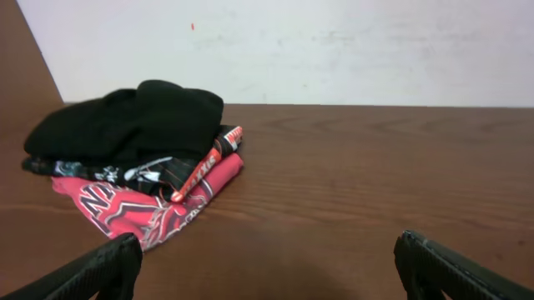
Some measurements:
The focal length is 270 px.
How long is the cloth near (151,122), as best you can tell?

0.247 m

